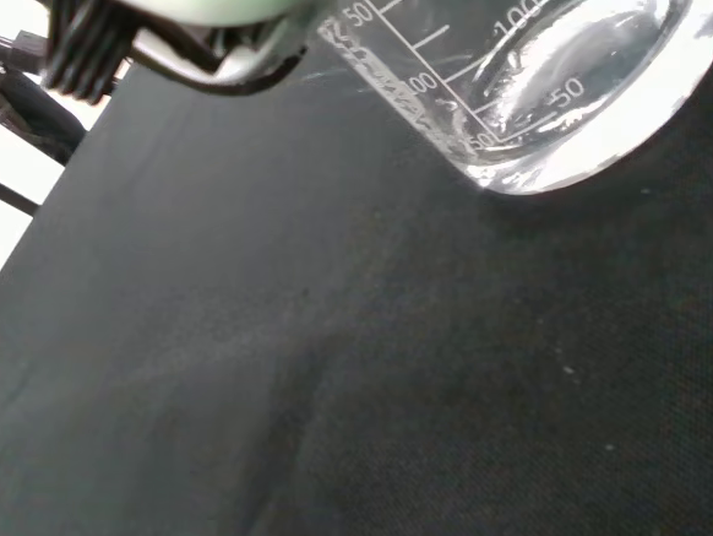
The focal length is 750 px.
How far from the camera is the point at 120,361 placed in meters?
0.288

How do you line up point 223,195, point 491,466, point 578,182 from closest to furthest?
point 491,466 < point 578,182 < point 223,195

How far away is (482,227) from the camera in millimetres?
170

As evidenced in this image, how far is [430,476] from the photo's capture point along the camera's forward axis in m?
0.139

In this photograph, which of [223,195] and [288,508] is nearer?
[288,508]

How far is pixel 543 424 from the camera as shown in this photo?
0.417 feet

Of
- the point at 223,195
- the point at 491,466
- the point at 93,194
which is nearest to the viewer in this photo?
the point at 491,466

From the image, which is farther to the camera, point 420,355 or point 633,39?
point 420,355

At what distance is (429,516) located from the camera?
0.438 ft

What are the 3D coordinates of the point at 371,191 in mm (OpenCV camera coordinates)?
(4, -22, 218)

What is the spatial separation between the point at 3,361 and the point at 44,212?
20.1 cm

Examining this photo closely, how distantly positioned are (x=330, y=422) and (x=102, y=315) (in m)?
0.198

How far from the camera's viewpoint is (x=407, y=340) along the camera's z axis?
0.546 feet

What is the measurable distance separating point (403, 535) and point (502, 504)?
0.84 inches

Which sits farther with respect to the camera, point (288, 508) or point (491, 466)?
point (288, 508)

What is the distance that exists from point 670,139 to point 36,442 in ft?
0.868

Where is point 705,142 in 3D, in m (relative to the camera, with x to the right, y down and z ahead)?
(0.063, -0.023, 0.137)

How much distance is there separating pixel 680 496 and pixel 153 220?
0.987 feet

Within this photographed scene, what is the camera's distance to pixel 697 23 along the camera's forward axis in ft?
0.475

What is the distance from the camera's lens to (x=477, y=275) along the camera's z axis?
6.37 inches

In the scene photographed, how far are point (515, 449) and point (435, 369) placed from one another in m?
0.030

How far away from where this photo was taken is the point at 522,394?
13.4cm

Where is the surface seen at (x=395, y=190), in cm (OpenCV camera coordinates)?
(1.1, -2.2, 20.9)
